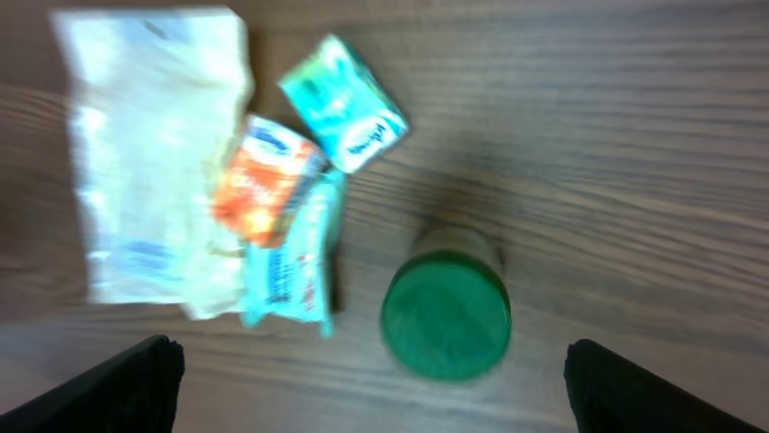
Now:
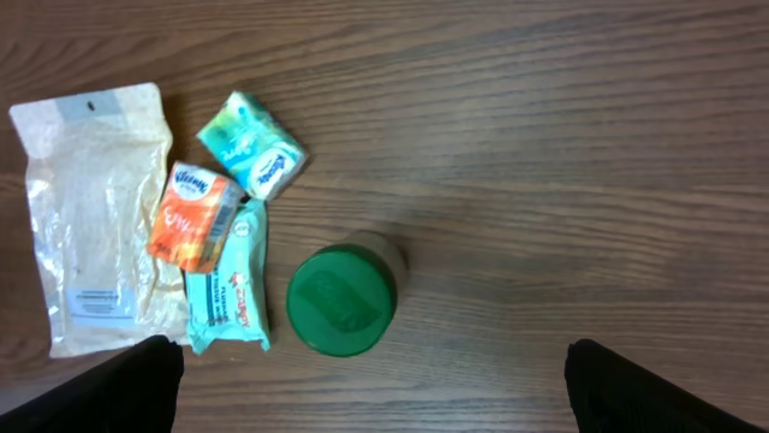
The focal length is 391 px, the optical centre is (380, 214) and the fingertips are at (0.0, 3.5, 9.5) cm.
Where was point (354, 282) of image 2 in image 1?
[472, 303]
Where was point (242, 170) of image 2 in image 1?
[330, 135]
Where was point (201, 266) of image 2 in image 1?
[272, 241]
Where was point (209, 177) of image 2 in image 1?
[291, 139]
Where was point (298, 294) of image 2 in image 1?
[398, 305]
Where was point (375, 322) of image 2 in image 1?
[487, 352]
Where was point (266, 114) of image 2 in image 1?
[366, 71]
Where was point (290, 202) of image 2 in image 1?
[376, 178]
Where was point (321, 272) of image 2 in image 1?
[432, 285]
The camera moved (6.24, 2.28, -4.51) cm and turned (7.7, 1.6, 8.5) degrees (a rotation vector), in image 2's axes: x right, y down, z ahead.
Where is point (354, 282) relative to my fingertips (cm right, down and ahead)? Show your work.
Same point in image 1: (472, 303)
Lens distortion: small
Without the rotation = (472, 303) rotated by (-7.7, -1.6, -8.5) degrees = (480, 345)
Disparity in x = 480 - 354 = 126 px
Pixels from centre = 480 - 380 = 100 px
Depth = (focal length * move right - pixels from centre * move ahead) / disparity = (391 * 6.24 - 100 * (-4.51)) / 126 = (2439.84 - (-451)) / 126 = 2890.84 / 126 = 22.9 cm
Right of the camera = (x - centre x) * depth / focal length = (354 - 380) * 22.9 / 391 = -1.5 cm
Down from the camera = (y - centre y) * depth / focal length = (282 - 214) * 22.9 / 391 = 4.0 cm
From the fingertips = (right, down, depth) - fingertips = (-1.5, 4.0, 22.9) - (0.0, 3.5, 9.5) = (-1.5, 0.5, 13.4) cm
Would closing now pinch that exact spot? no
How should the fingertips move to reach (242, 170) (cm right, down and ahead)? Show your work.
Same point in image 1: (330, 135)
Lens distortion: small
Without the rotation = (330, 135) rotated by (-7.7, -1.6, -8.5) degrees = (313, 197)
Disparity in x = 313 - 242 = 71 px
Pixels from centre = 313 - 380 = -67 px
Depth = (focal length * move right - pixels from centre * move ahead) / disparity = (391 * 6.24 - (-67) * (-4.51)) / 71 = (2439.84 - 302.17) / 71 = 2137.67 / 71 = 30.1 cm
Right of the camera = (x - centre x) * depth / focal length = (242 - 380) * 30.1 / 391 = -10.6 cm
Down from the camera = (y - centre y) * depth / focal length = (170 - 214) * 30.1 / 391 = -3.4 cm
From the fingertips = (right, down, depth) - fingertips = (-10.6, -3.4, 30.1) - (0.0, 3.5, 9.5) = (-10.6, -6.9, 20.6) cm
Would closing now pinch that exact spot? no
